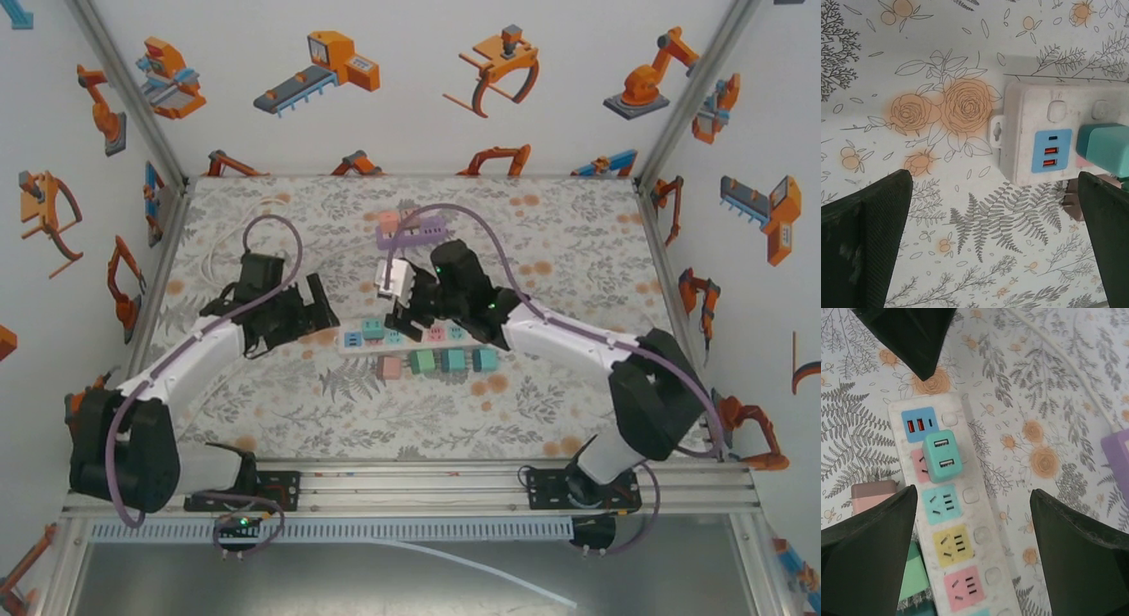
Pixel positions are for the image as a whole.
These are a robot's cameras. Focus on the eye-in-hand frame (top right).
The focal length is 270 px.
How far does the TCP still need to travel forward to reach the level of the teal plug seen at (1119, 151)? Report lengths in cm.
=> 2.8
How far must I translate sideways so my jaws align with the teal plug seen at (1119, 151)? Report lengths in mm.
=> right: 82
